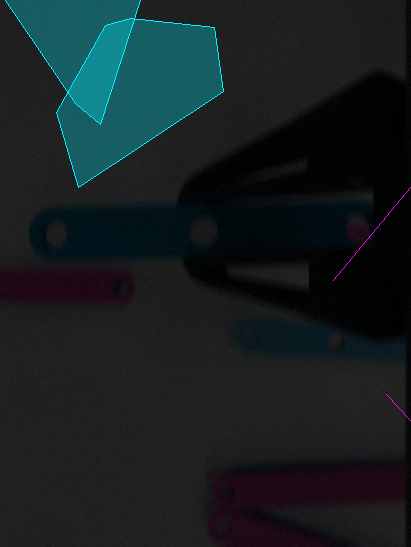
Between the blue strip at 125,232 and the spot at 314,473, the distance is eighteen centimetres.
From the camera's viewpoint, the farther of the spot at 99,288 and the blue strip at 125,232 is the spot at 99,288.
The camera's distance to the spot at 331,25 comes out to twenty-three centimetres.
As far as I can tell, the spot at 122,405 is twenty-four centimetres from the camera.
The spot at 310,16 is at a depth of twenty-three centimetres.
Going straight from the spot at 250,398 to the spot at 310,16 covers twenty-four centimetres.
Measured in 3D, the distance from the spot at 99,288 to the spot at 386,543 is twenty-three centimetres.
